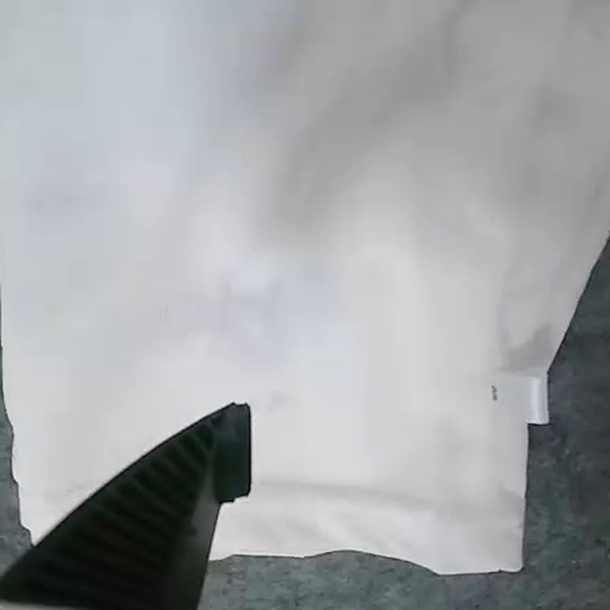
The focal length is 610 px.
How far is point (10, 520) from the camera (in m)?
0.21
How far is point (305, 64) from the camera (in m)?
0.15
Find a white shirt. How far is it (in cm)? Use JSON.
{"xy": [256, 245], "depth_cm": 16.2}
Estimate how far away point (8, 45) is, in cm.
15.2
